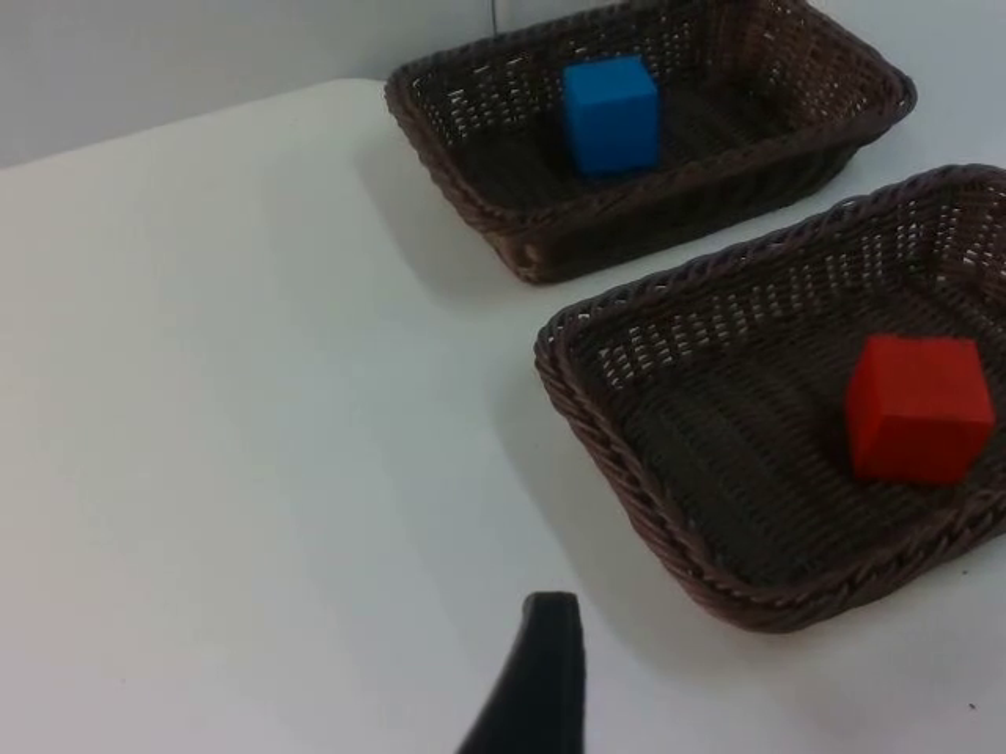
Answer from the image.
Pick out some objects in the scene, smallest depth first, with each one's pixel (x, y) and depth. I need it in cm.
- red cube: [918, 410], 42.8 cm
- brown wicker basket: [708, 393], 50.6 cm
- blue cube: [612, 107], 58.6 cm
- brown wicker basket: [766, 101], 67.0 cm

